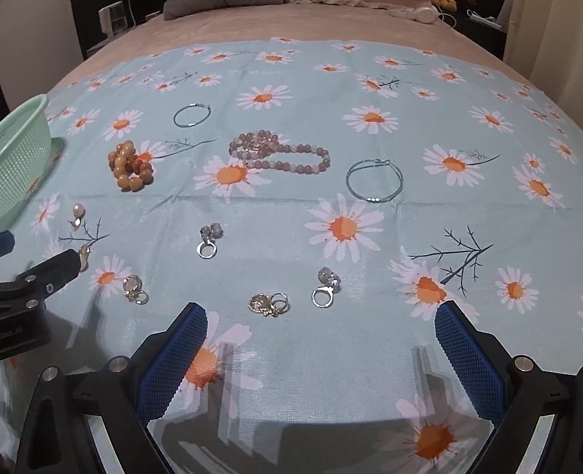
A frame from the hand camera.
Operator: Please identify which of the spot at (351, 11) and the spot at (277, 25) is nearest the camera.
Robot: spot at (277, 25)
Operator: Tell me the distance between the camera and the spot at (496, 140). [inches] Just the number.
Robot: 10.1
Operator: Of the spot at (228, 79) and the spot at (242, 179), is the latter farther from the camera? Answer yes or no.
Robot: No.
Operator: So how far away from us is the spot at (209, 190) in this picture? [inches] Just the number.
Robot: 8.7
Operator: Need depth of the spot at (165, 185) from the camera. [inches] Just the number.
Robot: 8.8
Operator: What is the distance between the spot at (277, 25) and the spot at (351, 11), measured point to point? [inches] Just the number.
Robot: 19.0
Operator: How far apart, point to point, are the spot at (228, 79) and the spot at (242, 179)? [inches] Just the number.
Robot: 8.4
